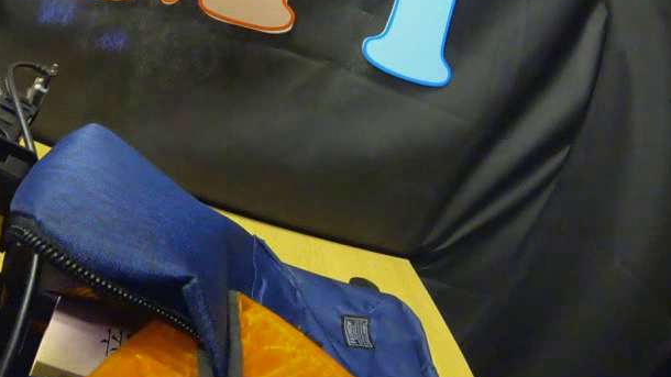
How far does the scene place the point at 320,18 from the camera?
0.481 meters

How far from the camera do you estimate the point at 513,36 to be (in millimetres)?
574

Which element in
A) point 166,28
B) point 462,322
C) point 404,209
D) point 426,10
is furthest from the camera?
point 462,322

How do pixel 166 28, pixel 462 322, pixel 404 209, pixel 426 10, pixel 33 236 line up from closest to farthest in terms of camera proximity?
pixel 33 236, pixel 166 28, pixel 426 10, pixel 404 209, pixel 462 322

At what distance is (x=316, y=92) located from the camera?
534 millimetres

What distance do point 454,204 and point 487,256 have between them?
21.5 centimetres

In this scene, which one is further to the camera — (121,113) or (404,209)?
(404,209)

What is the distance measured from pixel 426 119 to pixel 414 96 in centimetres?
5.2

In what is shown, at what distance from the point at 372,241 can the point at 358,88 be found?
1.083 ft

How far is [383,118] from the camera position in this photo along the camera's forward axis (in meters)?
0.579

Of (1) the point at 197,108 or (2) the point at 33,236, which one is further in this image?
(1) the point at 197,108

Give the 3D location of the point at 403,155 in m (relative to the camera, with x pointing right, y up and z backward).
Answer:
(0.122, 0.062, -0.618)

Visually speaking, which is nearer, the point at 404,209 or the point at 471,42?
the point at 471,42

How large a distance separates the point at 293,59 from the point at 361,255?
415 mm

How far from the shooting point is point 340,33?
50.0cm

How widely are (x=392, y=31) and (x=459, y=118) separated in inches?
8.38

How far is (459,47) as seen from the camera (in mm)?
555

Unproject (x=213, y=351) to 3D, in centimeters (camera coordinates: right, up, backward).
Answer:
(-3.0, -5.4, -8.7)

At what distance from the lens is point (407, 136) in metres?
0.604

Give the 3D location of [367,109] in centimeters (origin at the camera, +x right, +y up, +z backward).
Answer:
(5.7, 14.3, -56.6)

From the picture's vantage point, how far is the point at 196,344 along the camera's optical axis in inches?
3.61

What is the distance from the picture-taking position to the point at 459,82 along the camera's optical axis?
583 mm

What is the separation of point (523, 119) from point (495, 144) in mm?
91
